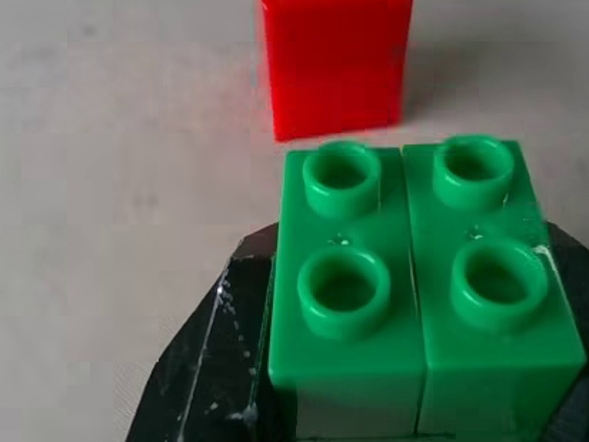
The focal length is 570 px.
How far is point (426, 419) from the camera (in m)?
0.068
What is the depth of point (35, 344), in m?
0.110
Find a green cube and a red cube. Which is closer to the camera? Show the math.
Green cube: pixel (419, 302), depth ~ 6.5 cm
Red cube: pixel (332, 25), depth ~ 12.0 cm
Comparison: 6.5 < 12.0
Answer: green cube
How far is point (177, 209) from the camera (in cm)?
13.1
